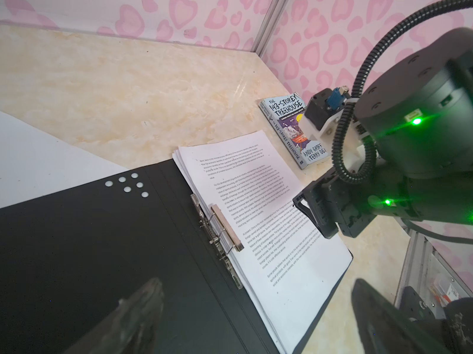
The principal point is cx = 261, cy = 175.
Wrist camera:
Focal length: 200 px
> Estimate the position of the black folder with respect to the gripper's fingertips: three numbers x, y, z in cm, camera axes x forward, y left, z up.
(10.7, 18.4, -1.8)
